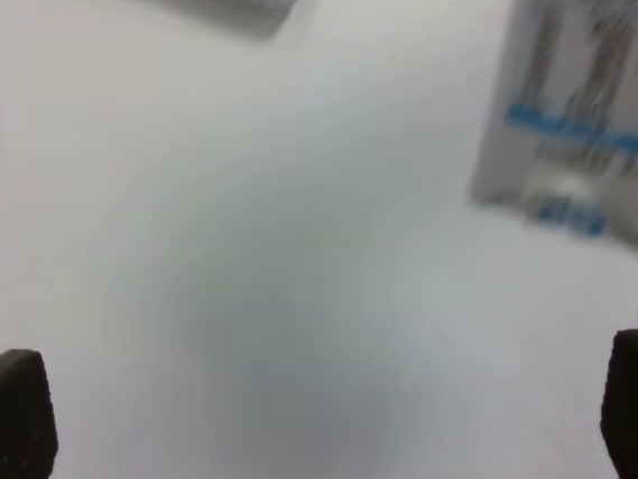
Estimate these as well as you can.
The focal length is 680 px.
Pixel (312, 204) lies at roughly 0.388 metres from the camera.
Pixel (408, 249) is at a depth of 0.380 metres.
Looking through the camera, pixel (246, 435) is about 0.369 metres away.
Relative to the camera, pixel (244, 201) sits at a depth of 0.392 metres.
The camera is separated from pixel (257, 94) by 0.403 metres.
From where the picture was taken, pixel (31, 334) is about 0.389 metres away.
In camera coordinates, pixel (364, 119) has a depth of 0.395 metres.
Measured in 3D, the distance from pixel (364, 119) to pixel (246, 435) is 0.188 metres.
